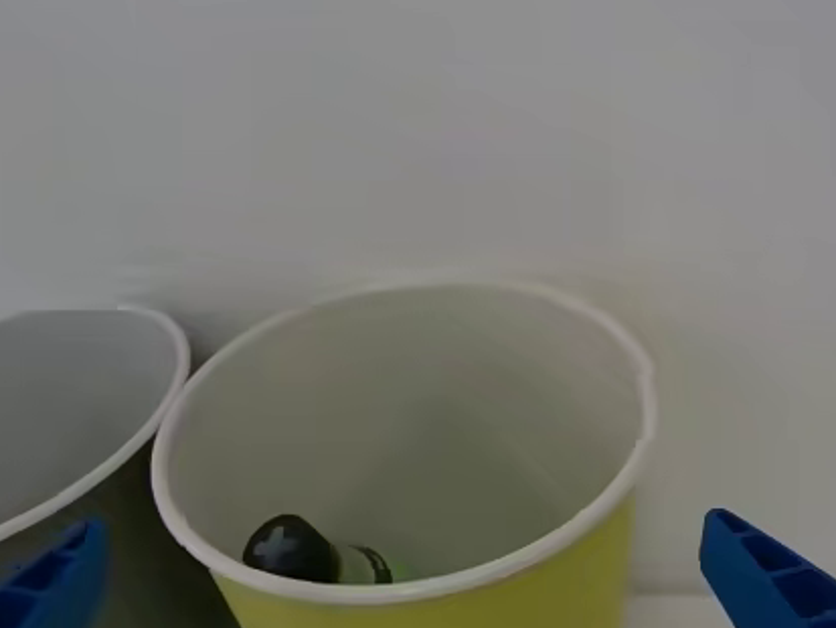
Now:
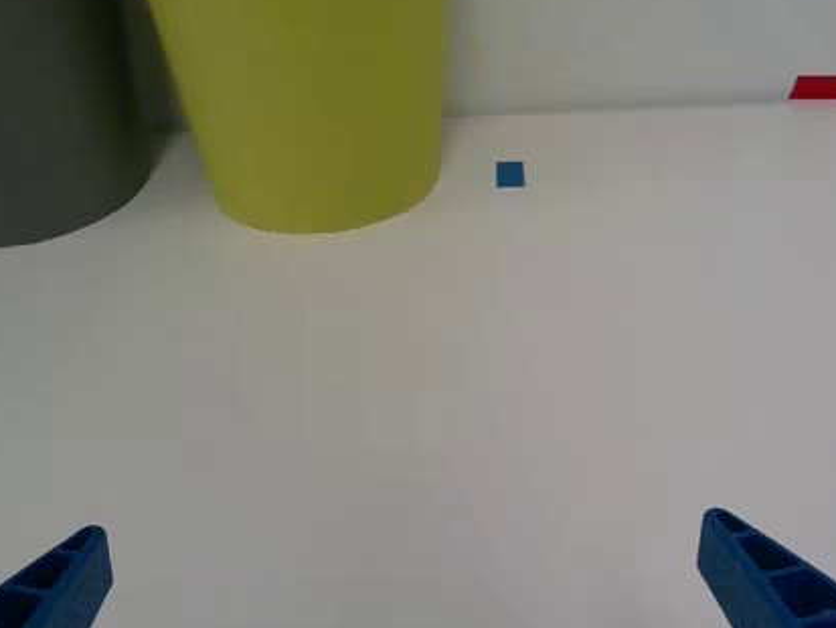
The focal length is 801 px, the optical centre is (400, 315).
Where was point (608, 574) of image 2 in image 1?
out of view
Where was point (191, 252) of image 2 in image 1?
out of view
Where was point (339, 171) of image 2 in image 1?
out of view
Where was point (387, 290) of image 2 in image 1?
out of view
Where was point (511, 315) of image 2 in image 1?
out of view
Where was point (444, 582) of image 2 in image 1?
out of view
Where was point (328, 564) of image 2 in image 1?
out of view
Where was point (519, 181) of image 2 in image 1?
out of view
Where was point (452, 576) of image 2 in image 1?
out of view
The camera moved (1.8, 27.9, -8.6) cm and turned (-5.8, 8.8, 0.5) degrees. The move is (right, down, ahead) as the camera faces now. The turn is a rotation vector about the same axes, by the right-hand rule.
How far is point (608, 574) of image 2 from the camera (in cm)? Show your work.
Same point in image 1: out of view, so can't triangulate
Depth by eye ≈ 28.3 cm
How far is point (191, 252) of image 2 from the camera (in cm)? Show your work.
Same point in image 1: out of view, so can't triangulate
Depth by eye ≈ 48.5 cm
